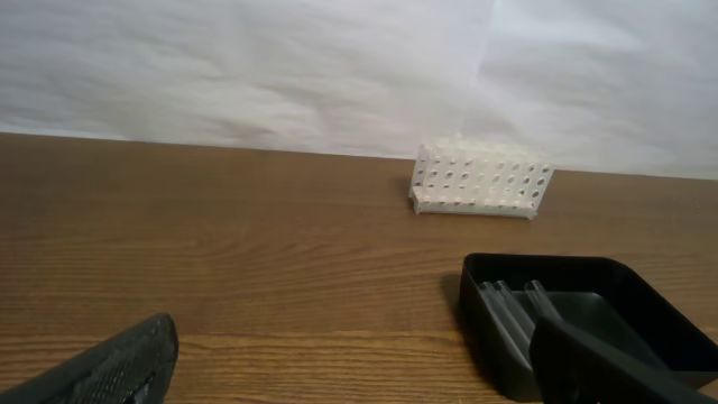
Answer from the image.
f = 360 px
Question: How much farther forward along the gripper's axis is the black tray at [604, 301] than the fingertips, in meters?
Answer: 0.230 m

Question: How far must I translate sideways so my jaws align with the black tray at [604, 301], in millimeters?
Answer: right: 259 mm

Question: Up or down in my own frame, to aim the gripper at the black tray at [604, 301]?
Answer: down

